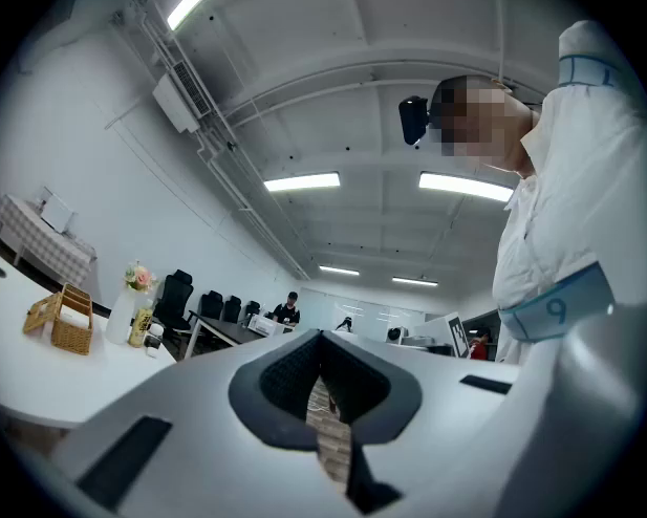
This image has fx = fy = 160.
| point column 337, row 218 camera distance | 3.86 m. |
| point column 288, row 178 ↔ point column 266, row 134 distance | 1.10 m. |
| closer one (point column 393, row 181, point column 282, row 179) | Point column 282, row 179. |
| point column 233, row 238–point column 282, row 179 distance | 1.85 m. |
